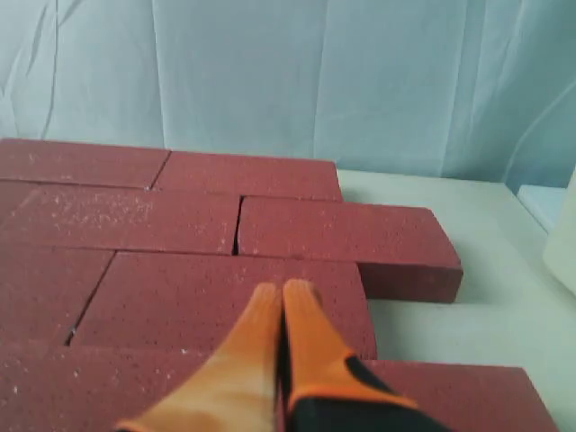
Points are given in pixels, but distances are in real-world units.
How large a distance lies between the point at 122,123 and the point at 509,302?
0.613m

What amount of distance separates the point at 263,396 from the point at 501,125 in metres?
0.722

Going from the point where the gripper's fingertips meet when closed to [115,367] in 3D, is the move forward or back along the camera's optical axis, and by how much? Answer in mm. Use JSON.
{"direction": "forward", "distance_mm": 205}

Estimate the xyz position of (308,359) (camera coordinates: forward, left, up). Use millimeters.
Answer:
(79, -4, -29)

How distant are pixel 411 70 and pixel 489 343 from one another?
39.5 cm

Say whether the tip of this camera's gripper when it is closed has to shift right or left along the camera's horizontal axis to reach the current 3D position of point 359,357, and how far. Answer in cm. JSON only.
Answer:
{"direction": "right", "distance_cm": 5.8}

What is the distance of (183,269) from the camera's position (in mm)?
427

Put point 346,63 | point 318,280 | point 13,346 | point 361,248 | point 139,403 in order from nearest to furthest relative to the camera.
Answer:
point 139,403 < point 13,346 < point 318,280 < point 361,248 < point 346,63

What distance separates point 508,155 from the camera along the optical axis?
28.15 inches

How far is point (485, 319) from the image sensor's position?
0.469m

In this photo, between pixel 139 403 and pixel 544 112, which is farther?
pixel 544 112

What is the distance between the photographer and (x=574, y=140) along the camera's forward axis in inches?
27.39

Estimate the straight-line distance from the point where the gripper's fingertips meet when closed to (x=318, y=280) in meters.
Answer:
0.312

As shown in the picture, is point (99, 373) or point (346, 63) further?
point (346, 63)

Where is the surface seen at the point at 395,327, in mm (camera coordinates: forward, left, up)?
(449, -110, -132)

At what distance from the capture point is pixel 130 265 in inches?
16.87

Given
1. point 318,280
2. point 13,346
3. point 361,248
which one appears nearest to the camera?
point 13,346

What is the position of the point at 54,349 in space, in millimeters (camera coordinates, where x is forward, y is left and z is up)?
(336, 174, -115)

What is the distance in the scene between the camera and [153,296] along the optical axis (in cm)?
39.3

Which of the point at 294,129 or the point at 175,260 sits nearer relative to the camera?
the point at 175,260

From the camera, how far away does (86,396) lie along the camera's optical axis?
30.4 centimetres

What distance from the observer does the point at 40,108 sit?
2.385ft

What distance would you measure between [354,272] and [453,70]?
37.9 cm

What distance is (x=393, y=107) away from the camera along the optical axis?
687 millimetres

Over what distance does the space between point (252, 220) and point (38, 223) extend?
229 millimetres

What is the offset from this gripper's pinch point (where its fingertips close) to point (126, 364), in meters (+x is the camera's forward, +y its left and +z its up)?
(0.209, 0.117, -0.092)

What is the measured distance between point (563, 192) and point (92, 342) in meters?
0.690
